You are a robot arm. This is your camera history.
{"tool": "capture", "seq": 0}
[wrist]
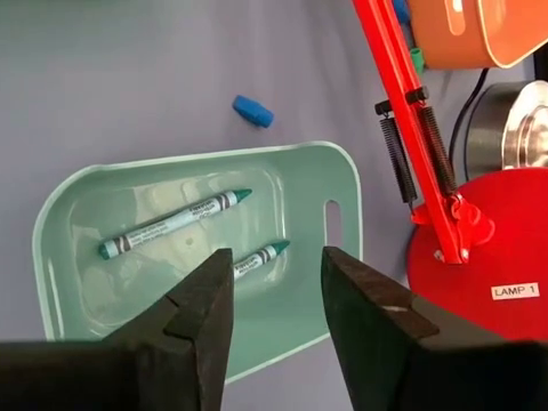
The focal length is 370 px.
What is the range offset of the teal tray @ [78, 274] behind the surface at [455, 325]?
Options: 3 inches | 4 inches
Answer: 4 inches
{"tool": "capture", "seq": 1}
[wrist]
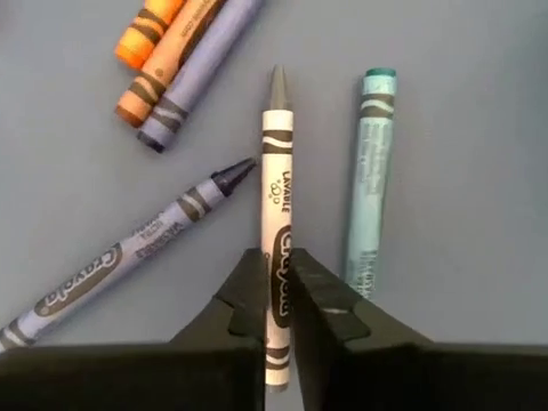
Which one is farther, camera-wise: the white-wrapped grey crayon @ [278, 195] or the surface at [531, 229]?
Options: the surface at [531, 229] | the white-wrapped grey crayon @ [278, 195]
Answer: the surface at [531, 229]
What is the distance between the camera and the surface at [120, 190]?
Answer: 4 inches.
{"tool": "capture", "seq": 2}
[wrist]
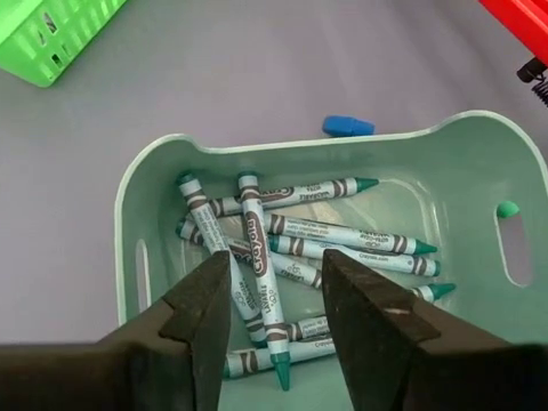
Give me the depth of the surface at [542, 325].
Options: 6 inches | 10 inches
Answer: 6 inches
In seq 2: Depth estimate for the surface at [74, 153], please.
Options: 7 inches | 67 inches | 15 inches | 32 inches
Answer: 7 inches
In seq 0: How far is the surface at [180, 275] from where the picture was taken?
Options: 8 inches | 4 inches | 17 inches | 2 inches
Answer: 8 inches
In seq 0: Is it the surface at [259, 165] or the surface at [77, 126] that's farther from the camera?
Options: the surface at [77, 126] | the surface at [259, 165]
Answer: the surface at [259, 165]
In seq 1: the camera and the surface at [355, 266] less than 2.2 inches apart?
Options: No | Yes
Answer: No
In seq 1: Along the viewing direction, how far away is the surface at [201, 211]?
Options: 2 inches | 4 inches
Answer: 4 inches
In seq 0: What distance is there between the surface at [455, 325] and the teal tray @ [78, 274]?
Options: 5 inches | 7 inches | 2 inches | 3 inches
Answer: 7 inches
